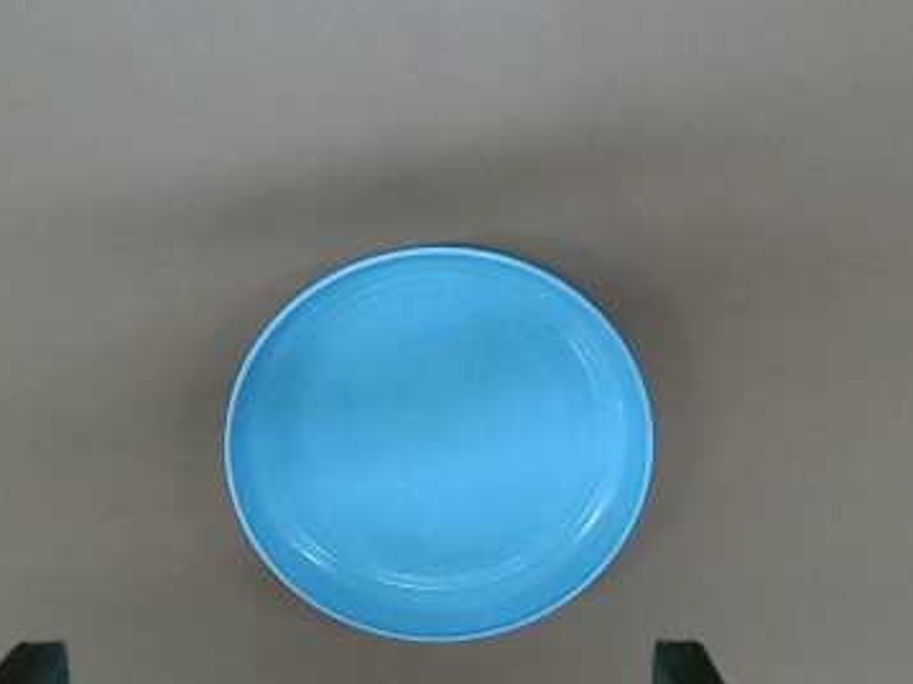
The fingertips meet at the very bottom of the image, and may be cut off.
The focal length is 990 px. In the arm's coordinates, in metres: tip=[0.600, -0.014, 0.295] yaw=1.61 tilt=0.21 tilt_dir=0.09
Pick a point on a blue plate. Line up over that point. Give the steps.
Blue plate: pixel (437, 419)
Where the gripper would land: (395, 233)
Offset right in the picture ≈ 0.018 m
Offset up in the picture ≈ -0.089 m
Picture right, in the arm's axes = (cos(yaw), sin(yaw)) = (cos(1.61), sin(1.61)) = (-0.039, 0.999)
Picture up, in the arm's axes = (-sin(yaw), cos(yaw)) = (-0.999, -0.039)
Move = offset right · picture right + offset up · picture up = 0.018 · (-0.039, 0.999) + (-0.089) · (-0.999, -0.039) = (0.088, 0.021) m
Goal = tip + move = (0.600, -0.014) + (0.088, 0.021) = (0.688, 0.007) m
Length of the move = √(0.088² + 0.021²) = 0.090 m
Already lined up (within 0.02 m)? 0.090 ≥ 0.02, so no
